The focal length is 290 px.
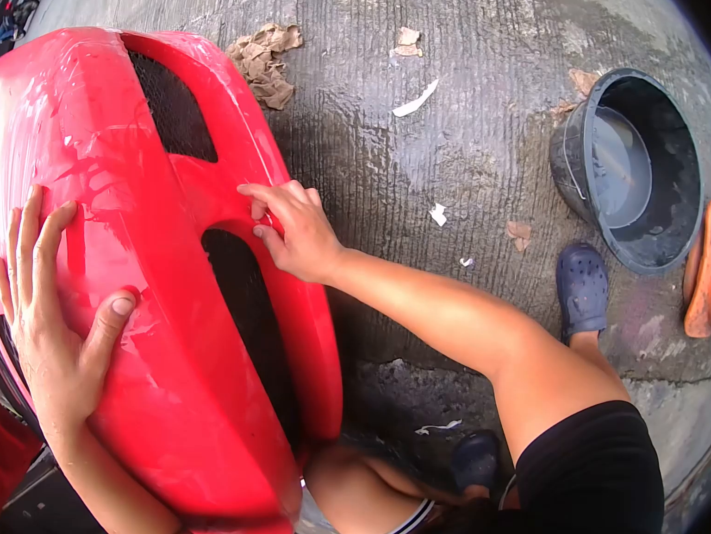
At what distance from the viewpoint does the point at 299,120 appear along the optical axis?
1.791 ft

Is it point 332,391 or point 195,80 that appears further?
point 332,391

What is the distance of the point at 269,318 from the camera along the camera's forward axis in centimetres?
42.7

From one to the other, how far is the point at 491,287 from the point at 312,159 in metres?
0.456

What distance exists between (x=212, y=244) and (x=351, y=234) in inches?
13.04

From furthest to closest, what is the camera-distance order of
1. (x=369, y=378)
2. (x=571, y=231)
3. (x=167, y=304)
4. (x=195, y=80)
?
(x=369, y=378)
(x=571, y=231)
(x=195, y=80)
(x=167, y=304)

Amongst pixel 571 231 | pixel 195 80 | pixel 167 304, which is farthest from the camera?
pixel 571 231

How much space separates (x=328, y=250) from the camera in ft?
1.115

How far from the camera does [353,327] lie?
0.677 m

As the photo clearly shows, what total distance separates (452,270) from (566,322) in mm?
283

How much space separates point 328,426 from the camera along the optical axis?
1.646 ft

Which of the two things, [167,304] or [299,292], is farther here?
[299,292]

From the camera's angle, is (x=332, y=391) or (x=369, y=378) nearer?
(x=332, y=391)

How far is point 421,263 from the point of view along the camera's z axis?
1.897 ft

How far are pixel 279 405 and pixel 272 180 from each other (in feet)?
1.273

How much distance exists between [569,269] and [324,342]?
1.550 feet

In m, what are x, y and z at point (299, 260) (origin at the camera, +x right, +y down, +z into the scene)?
(-0.066, -0.008, 0.332)

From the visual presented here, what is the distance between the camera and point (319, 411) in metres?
0.486

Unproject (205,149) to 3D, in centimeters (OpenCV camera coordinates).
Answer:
(-20.6, -16.6, 33.4)

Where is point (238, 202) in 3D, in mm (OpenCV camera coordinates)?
(-154, -87, 352)

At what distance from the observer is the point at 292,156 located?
579 millimetres

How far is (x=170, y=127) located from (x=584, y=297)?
726 millimetres

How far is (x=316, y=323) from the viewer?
1.398 feet
